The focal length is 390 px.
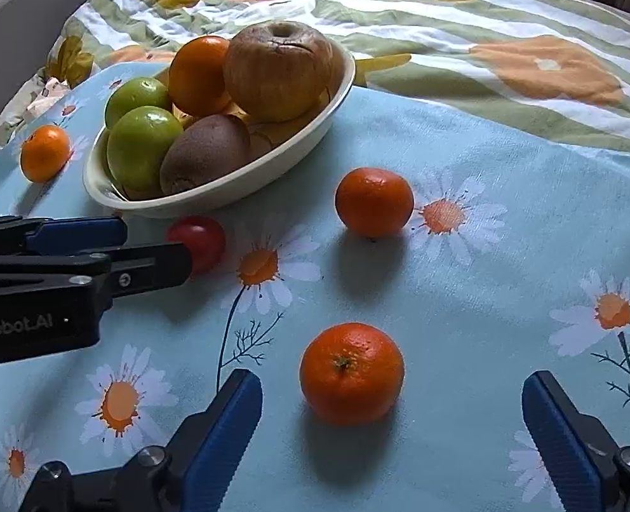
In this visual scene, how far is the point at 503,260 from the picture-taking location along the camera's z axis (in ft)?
0.551

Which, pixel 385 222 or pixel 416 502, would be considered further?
pixel 385 222

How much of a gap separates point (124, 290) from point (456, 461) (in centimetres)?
13.6

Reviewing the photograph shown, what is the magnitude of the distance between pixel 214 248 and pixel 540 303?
155 millimetres

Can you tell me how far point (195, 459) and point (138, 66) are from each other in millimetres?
488

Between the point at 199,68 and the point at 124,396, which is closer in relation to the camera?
the point at 124,396

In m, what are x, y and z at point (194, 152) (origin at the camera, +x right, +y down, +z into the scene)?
(-0.065, -0.054, 0.195)

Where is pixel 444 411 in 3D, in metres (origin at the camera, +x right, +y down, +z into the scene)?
(0.049, 0.061, 0.137)

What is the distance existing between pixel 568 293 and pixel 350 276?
0.337ft

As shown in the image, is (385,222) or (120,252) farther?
(385,222)

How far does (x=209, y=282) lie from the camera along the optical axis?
0.650 feet

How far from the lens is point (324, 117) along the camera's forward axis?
0.197 m

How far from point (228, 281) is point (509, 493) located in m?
0.160

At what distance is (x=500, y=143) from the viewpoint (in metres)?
0.212

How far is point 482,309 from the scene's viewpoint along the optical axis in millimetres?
157

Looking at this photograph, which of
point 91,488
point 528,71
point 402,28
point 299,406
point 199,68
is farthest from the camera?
point 402,28

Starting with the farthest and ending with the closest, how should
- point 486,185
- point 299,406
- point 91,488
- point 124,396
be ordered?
point 486,185 → point 124,396 → point 299,406 → point 91,488

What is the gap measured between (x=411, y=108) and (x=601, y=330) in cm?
18.5

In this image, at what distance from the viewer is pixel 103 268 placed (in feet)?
0.381

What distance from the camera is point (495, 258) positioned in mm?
169

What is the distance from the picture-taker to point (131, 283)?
12.9 centimetres

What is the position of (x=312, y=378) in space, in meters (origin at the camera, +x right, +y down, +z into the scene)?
(-0.002, 0.043, 0.133)

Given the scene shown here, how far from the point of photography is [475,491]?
4.58 inches
